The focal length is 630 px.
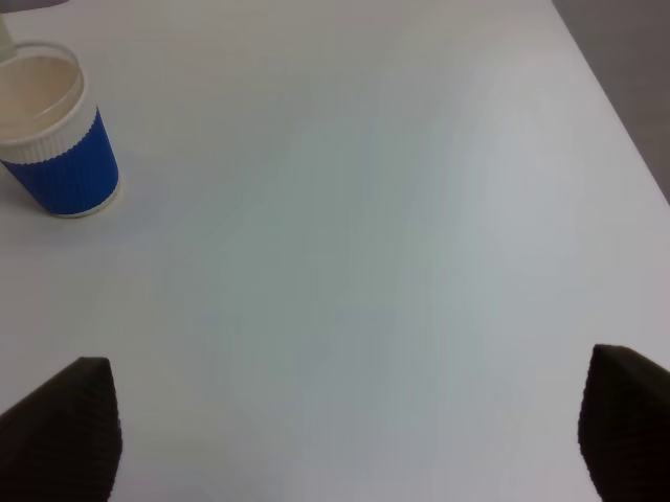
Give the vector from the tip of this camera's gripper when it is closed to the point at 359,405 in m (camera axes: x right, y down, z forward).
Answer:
(0.011, 0.054, 0.238)

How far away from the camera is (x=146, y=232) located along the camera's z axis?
1.444 feet

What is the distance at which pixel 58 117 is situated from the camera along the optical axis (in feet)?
1.228

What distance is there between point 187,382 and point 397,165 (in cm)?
21.7

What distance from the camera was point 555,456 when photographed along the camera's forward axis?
1.105 ft

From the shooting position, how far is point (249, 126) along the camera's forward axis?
1.643ft

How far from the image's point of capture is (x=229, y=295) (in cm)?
40.6

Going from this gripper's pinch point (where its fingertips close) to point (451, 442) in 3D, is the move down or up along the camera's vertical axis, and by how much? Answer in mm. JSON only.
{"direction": "down", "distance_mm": 71}

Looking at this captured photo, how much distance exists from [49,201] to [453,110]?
0.306 m

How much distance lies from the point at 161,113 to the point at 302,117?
11.5 centimetres

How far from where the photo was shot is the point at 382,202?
1.467 ft

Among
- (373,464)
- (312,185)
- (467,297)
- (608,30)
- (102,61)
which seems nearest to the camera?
(373,464)

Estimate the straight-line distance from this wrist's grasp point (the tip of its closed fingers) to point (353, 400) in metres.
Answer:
0.246

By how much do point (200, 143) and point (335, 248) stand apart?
0.148 metres

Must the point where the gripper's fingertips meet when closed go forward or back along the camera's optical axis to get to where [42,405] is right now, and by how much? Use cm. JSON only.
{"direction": "back", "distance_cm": 2.4}

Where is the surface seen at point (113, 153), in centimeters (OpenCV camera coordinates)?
(-16.8, -7.8, 48.8)

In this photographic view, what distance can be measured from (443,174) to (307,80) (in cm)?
15.2

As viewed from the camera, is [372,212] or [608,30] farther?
[608,30]

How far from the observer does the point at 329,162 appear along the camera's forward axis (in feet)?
1.550

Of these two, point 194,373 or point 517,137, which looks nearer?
point 194,373

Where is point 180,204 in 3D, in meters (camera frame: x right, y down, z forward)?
(-0.109, -0.036, 0.454)

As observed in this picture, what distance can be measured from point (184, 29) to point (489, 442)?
44.7cm

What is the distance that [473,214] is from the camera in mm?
436

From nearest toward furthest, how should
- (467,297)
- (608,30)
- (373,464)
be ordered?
(373,464) < (467,297) < (608,30)

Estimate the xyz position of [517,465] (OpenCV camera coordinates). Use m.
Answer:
(0.097, 0.111, 0.334)

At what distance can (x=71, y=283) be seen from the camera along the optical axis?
0.417m
